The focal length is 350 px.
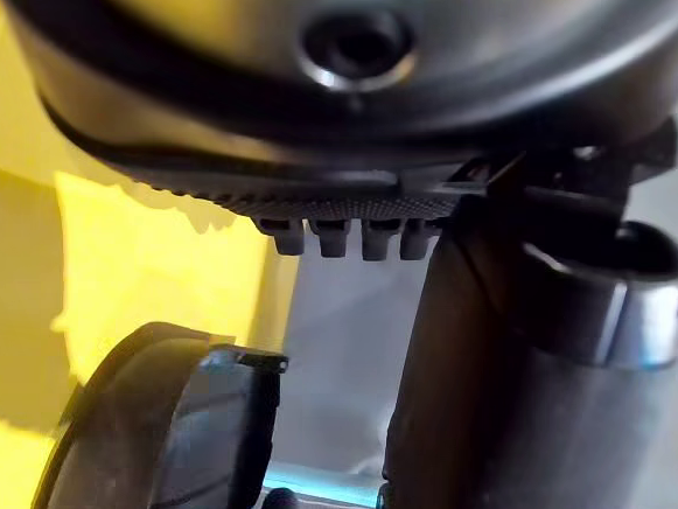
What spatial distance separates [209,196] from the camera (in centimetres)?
7.3

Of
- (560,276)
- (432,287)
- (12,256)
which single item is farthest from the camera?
(12,256)

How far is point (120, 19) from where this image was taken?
4.2cm

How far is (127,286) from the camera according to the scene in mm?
138

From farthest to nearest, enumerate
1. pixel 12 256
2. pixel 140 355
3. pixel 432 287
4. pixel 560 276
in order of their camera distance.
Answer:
1. pixel 140 355
2. pixel 12 256
3. pixel 432 287
4. pixel 560 276

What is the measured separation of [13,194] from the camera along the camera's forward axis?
8.9cm

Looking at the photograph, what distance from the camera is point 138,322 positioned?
0.148 m

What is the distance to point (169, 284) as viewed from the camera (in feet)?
0.552

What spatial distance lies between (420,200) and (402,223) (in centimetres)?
4.1

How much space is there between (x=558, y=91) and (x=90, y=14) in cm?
5.4

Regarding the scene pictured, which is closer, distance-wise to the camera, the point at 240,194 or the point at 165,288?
the point at 240,194

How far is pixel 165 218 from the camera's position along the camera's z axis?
0.514 feet

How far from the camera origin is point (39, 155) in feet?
0.309

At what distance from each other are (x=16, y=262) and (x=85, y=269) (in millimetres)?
24

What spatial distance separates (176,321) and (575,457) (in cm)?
18.0

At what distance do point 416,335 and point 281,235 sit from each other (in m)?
0.066

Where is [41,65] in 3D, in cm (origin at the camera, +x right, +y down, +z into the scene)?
(-3.7, -2.3, 4.6)

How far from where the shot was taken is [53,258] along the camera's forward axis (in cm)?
10.3

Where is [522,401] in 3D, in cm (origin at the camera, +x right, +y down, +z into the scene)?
(2.4, 1.9, 4.3)

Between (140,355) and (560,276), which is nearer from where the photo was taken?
(560,276)

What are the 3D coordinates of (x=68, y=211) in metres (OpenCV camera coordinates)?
(-0.078, -0.012, 0.106)

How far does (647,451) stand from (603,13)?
54 millimetres

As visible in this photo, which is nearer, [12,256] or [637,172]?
[637,172]
